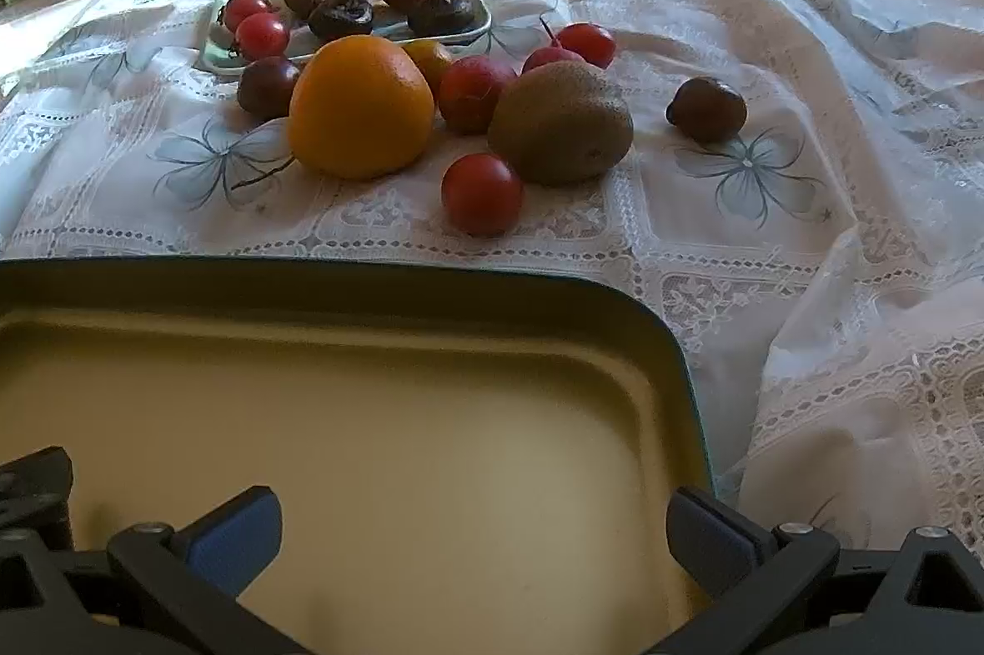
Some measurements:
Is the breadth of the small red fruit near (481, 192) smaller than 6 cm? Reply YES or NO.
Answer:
YES.
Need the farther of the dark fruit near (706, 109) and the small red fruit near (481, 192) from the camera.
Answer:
dark fruit
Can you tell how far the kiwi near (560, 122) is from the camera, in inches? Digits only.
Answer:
9.8
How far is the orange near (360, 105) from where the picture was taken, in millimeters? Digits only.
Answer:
251
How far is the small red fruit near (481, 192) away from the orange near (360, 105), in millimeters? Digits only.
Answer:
68
